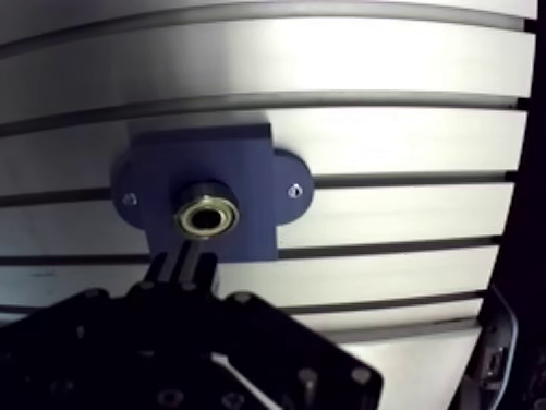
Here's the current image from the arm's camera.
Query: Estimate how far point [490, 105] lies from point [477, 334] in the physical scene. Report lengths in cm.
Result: 18.1
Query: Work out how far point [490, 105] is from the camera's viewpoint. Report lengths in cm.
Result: 23.0
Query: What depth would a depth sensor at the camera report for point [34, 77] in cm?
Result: 20.7
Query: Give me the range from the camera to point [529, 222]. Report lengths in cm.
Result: 140.0
